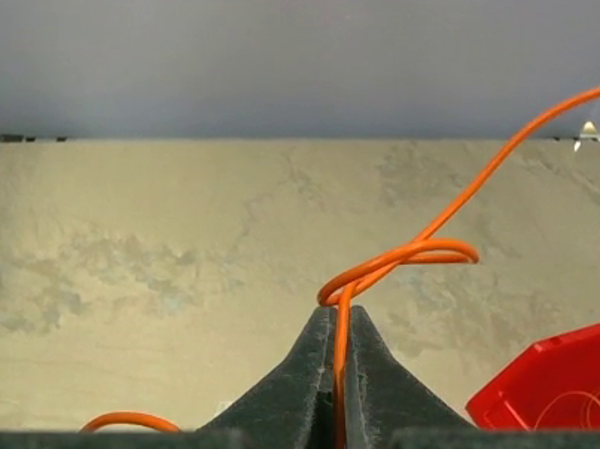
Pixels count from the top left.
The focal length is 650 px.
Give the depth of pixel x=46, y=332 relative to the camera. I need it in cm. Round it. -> 48 cm, roughly.
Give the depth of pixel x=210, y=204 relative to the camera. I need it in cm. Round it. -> 62 cm, roughly.
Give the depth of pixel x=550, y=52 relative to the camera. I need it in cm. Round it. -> 78 cm, roughly.
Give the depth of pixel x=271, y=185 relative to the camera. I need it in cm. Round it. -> 66 cm, roughly.
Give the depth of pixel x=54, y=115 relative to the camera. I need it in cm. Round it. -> 71 cm, roughly.
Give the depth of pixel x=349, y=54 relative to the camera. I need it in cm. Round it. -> 73 cm, roughly.
